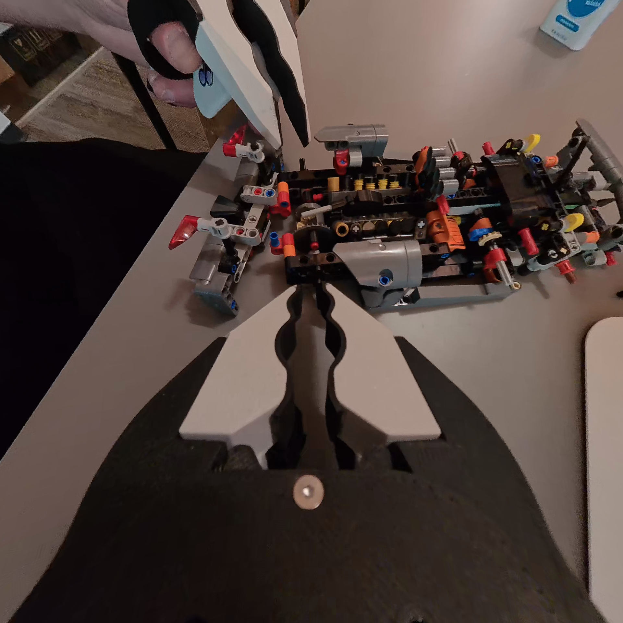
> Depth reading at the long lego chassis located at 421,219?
I'd say 6.1 in.
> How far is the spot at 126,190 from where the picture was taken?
Its depth is about 9.0 in.
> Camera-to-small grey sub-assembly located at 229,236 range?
5.8 in, roughly.
